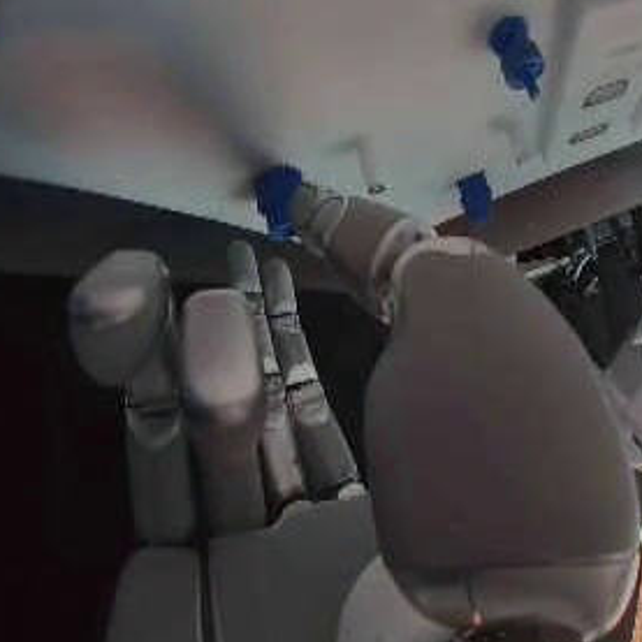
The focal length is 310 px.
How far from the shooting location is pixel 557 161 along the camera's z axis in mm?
162

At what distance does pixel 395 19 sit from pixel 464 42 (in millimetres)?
27

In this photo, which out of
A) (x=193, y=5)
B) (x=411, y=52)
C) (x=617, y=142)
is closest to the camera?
(x=193, y=5)

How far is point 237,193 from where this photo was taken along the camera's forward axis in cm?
13.6

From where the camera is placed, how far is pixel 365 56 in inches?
3.20

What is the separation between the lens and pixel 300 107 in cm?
9.7

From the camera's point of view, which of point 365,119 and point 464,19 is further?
point 365,119

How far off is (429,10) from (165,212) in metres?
0.129

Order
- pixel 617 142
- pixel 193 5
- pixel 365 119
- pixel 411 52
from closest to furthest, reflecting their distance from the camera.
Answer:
pixel 193 5 → pixel 411 52 → pixel 365 119 → pixel 617 142

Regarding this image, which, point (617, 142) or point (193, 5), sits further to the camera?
point (617, 142)

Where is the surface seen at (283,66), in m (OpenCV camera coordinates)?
(-0.012, -0.059, 0.079)

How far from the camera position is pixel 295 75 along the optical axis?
83 mm

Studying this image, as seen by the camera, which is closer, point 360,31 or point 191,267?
point 360,31

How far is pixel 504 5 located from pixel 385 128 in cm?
6.1

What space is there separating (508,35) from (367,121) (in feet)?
0.190

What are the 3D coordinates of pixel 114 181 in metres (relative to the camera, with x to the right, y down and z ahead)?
(-0.078, -0.040, 0.100)

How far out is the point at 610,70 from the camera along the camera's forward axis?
7.5 cm

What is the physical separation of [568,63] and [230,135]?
4.99 inches

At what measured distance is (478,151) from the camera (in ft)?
0.481

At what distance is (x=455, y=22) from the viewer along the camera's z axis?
0.071 metres

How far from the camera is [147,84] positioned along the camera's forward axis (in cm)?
7.0

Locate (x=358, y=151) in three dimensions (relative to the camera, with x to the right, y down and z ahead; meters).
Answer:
(0.015, -0.060, 0.130)

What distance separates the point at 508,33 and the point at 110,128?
0.415ft
